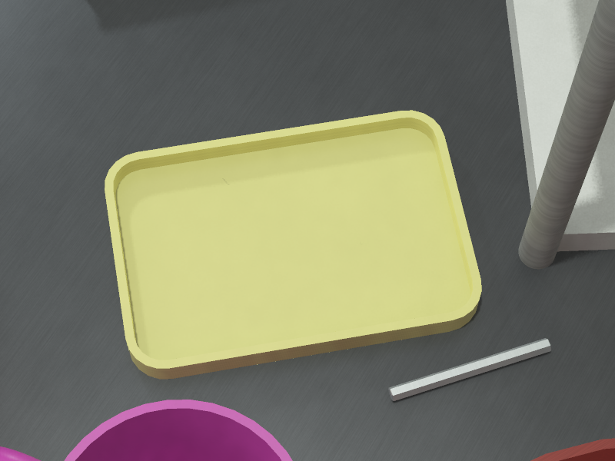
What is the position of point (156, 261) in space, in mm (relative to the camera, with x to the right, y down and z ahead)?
(-60, 12, 587)

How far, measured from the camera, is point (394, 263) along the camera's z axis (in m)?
0.588

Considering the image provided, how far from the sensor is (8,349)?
0.574 meters

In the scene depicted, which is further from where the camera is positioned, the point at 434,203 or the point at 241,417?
the point at 434,203

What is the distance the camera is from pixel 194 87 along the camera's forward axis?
2.052 ft

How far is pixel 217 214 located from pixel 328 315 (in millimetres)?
62

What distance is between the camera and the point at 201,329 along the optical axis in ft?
1.887

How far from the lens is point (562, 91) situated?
1.991 ft

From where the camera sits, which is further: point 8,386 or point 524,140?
point 524,140

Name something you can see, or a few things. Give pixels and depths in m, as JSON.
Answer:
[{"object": "tray", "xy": [289, 243], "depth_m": 0.591}]

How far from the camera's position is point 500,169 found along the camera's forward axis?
0.610 meters

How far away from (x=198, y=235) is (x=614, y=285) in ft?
0.545

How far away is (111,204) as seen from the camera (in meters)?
0.588

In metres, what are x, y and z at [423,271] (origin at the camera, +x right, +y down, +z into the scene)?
(0.046, 0.016, 0.586)

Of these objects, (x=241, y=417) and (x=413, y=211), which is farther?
(x=413, y=211)

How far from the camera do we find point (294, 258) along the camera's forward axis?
58.8 cm

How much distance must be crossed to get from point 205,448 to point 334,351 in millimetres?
77

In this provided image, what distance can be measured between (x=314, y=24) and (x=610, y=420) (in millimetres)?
210
